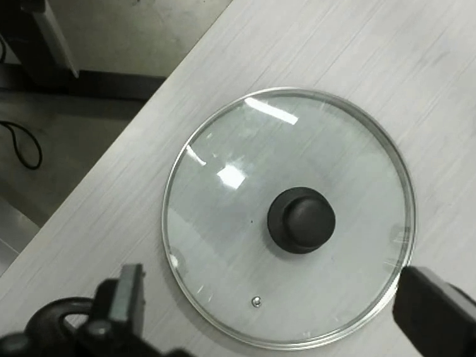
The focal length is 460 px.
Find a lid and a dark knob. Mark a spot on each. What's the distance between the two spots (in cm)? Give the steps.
Lid: at (290, 199), depth ~ 42.2 cm
Dark knob: at (302, 222), depth ~ 41.1 cm
Gap in the image plane ~ 2.2 cm
Depth gap = 42.2 - 41.1 = 1.1 cm
Distance = sqrt(gap in the image plane**2 + depth gap**2) = sqrt(2.2**2 + 1.1**2) = 2.5 cm
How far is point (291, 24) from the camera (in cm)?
44.8
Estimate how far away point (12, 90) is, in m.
1.255
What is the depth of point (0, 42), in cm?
128.1
